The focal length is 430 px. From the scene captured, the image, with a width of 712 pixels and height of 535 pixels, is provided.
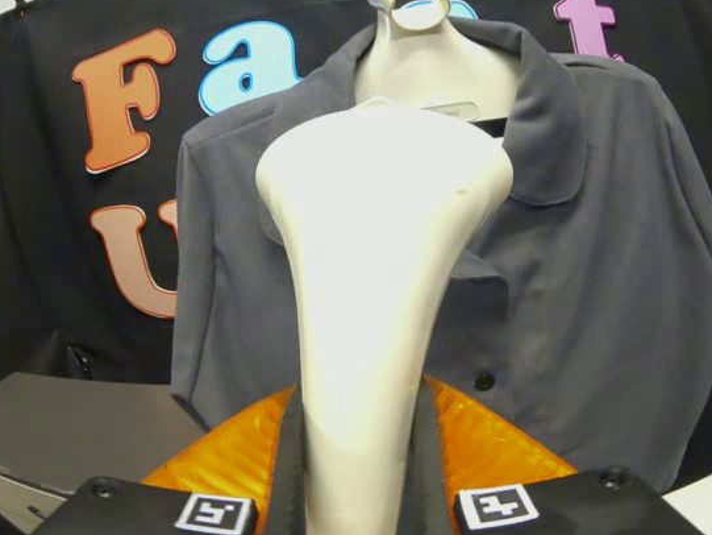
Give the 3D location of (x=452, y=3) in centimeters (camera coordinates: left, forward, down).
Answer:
(-22.5, 79.0, -68.1)

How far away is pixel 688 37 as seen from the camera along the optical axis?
780mm

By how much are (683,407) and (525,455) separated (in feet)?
1.060

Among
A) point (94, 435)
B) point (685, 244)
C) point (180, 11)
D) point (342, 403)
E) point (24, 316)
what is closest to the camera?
point (342, 403)

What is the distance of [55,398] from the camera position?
0.558 meters

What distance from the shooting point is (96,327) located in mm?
1066

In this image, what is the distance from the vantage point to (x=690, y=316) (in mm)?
268

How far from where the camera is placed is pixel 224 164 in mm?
291

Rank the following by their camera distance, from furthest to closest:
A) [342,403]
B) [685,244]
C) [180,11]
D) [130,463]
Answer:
[180,11]
[130,463]
[685,244]
[342,403]

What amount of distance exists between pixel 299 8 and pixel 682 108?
1044 mm

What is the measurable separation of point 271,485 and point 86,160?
43.70 inches

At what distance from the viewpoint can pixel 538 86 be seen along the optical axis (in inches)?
9.87

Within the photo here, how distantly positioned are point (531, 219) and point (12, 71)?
136.1 centimetres

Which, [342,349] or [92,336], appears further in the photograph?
[92,336]

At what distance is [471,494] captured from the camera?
73mm

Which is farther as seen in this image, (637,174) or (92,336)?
(92,336)

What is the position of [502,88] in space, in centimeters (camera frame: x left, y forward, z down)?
(-10.7, 27.4, -14.5)

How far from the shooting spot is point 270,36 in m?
0.825

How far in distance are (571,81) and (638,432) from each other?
0.343 meters

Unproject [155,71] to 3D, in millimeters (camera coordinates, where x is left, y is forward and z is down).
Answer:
(484, 847, -517)

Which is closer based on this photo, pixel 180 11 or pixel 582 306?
pixel 582 306

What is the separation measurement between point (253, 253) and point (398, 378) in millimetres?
196

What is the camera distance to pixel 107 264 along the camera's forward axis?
0.989 meters
